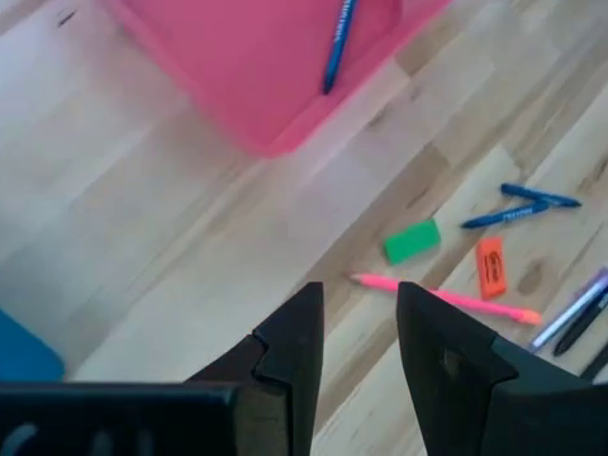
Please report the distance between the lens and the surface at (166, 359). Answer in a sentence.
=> The scene depth at the surface at (166, 359) is 26.1 cm.
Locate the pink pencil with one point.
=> (489, 307)
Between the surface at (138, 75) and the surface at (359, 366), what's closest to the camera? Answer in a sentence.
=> Between the surface at (138, 75) and the surface at (359, 366), the one more in the foreground is the surface at (138, 75).
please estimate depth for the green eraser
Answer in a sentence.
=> From the viewpoint of this photo, the green eraser is 30.5 cm away.
